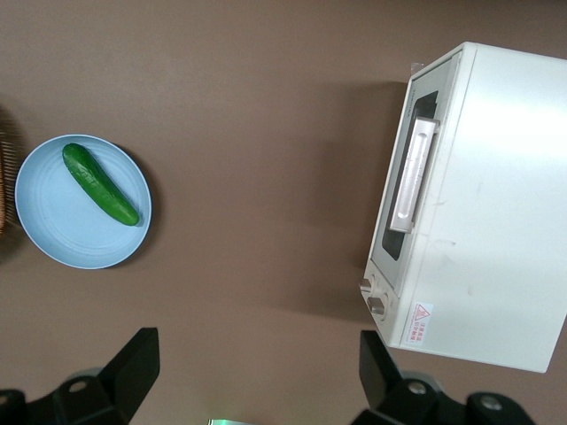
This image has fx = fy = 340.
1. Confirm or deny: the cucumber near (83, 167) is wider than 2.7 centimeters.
Yes.
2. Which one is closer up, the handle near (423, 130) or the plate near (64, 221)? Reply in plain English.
The handle is nearer the lens.
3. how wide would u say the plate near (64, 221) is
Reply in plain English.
It's about 22.5 centimeters across.
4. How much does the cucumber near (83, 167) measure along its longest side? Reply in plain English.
Somewhere around 16.1 centimeters.
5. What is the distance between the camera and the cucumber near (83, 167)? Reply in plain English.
It's about 54.0 centimeters away.
